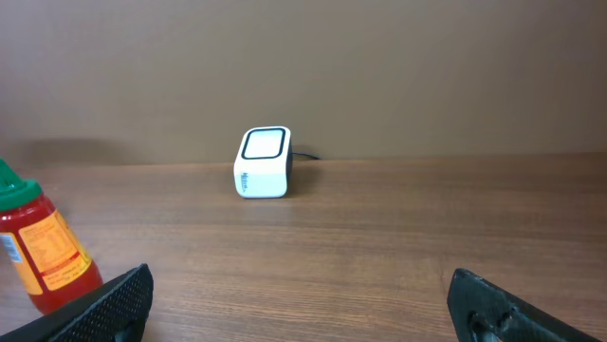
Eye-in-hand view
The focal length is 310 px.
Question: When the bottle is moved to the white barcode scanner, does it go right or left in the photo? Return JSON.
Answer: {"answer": "right"}

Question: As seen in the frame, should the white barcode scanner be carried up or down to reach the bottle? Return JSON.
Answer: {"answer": "down"}

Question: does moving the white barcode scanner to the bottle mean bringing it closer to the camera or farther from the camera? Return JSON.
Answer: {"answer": "closer"}

